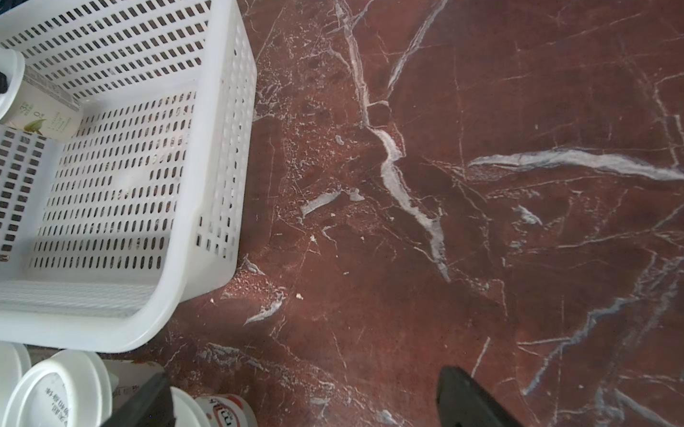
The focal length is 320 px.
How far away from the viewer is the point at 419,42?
0.263 m

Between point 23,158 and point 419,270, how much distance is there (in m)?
0.431

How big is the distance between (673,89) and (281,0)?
0.307 metres

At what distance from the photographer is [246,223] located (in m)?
0.260

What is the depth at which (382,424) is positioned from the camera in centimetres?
20.1

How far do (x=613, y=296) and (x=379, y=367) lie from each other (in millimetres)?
130

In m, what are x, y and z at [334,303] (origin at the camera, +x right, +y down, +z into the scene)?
(-0.007, 0.057, 0.226)

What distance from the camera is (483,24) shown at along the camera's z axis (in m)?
0.252

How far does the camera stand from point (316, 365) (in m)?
0.218

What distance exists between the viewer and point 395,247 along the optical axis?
22.6 centimetres

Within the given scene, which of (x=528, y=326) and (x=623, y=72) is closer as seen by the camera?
(x=528, y=326)

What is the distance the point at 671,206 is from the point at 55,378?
36.5cm

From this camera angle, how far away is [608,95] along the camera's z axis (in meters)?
0.218

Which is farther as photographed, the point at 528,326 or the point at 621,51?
the point at 621,51

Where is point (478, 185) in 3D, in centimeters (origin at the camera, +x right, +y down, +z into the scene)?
(8.7, -1.8, 22.3)

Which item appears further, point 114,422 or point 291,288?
point 291,288

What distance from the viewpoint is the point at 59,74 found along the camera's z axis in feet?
1.031
